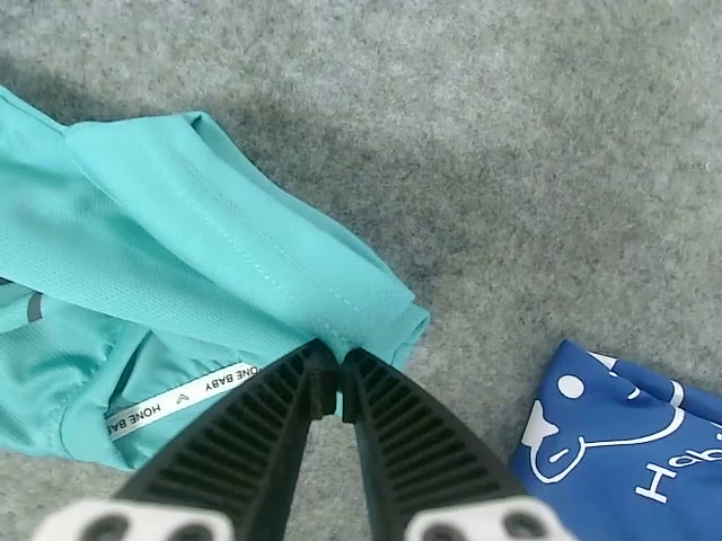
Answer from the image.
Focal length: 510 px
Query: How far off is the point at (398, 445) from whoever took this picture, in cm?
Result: 9.5cm
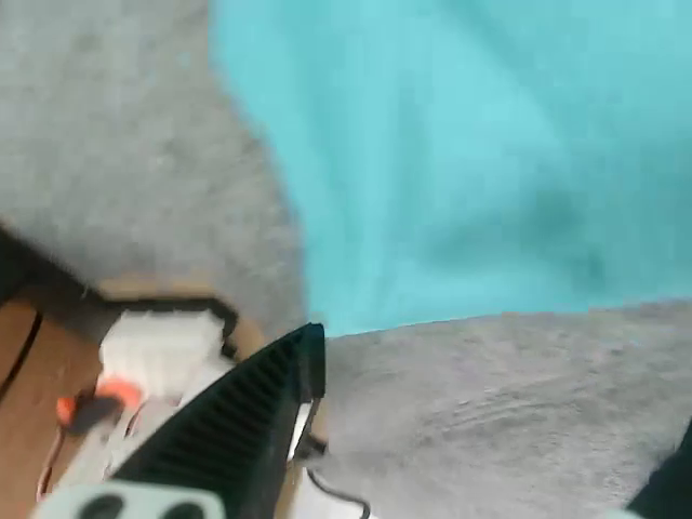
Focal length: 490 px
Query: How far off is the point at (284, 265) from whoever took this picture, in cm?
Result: 17.9cm
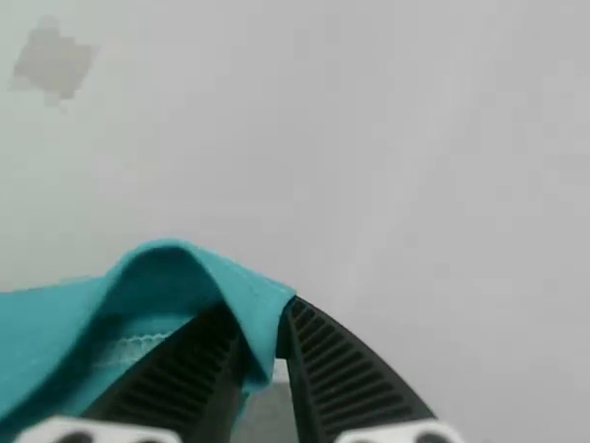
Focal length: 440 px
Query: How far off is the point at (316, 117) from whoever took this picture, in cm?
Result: 64.0cm
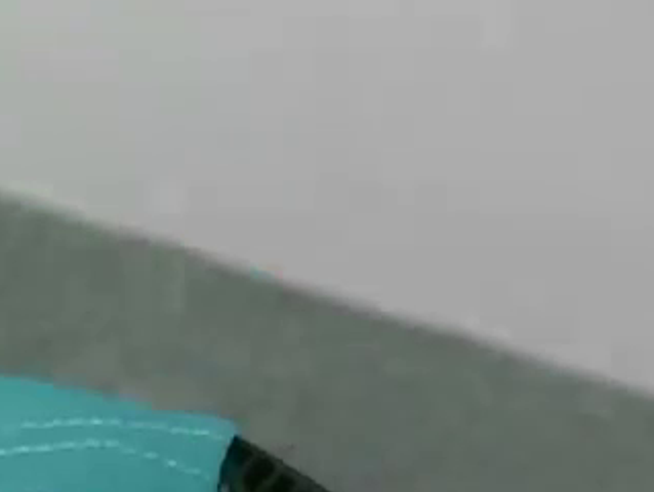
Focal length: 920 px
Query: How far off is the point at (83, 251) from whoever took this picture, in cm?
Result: 53.4cm
